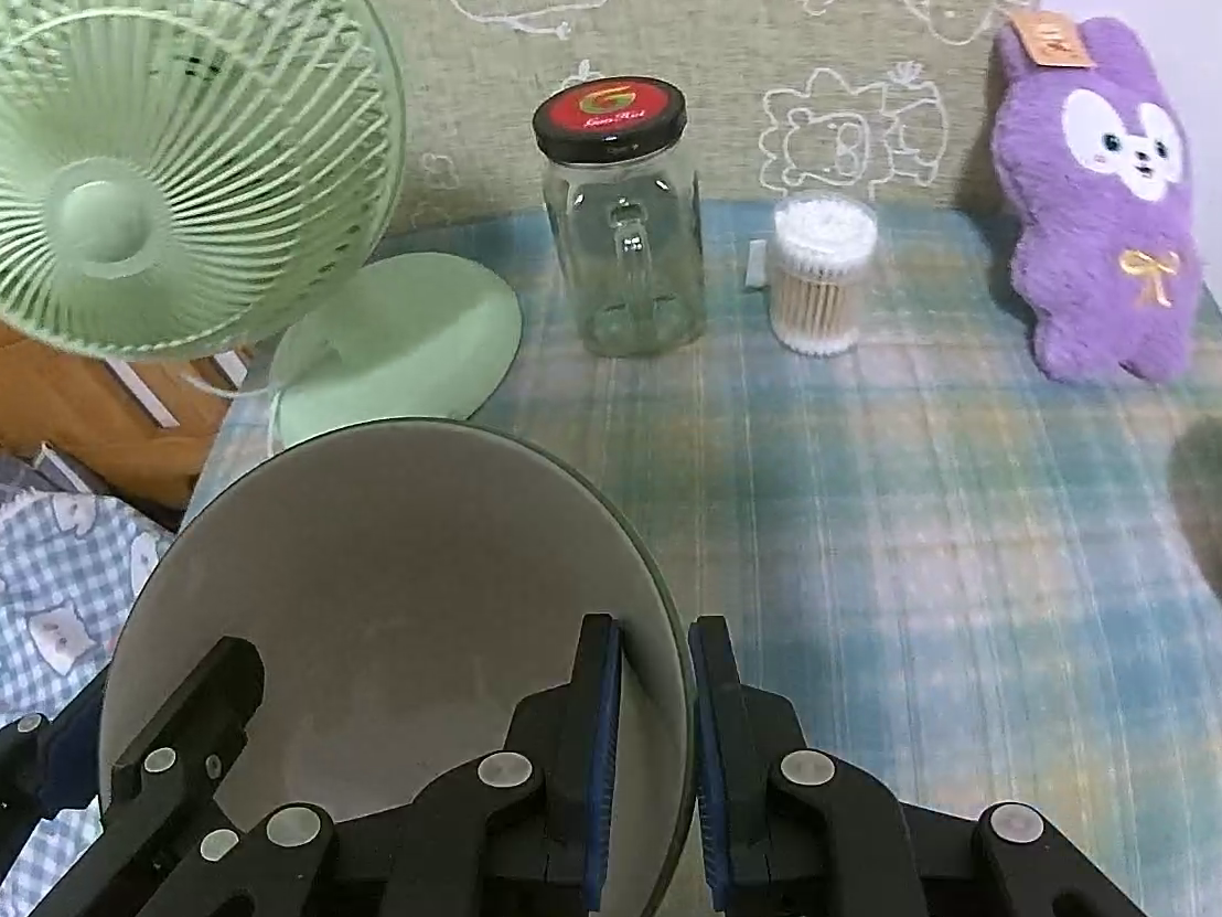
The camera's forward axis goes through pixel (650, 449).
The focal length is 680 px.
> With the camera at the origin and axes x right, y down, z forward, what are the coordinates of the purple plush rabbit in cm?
(24.1, -13.7, 28.0)
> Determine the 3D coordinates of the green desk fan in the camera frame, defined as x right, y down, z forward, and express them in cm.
(-15.0, -9.6, 15.2)
